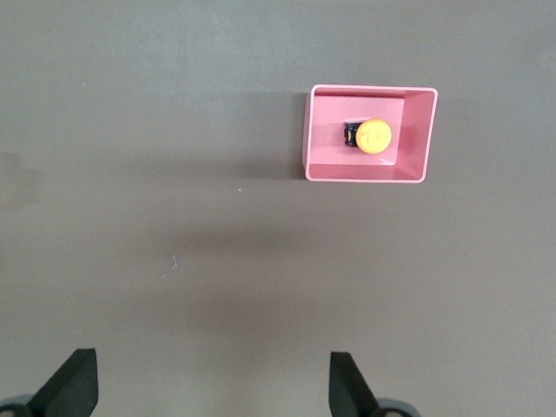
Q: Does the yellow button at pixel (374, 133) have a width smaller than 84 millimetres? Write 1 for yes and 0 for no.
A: 1
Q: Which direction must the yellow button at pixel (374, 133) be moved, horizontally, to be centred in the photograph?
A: Left
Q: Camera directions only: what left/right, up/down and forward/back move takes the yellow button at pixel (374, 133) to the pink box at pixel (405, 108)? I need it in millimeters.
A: Right 63 millimetres, up 47 millimetres, forward 64 millimetres
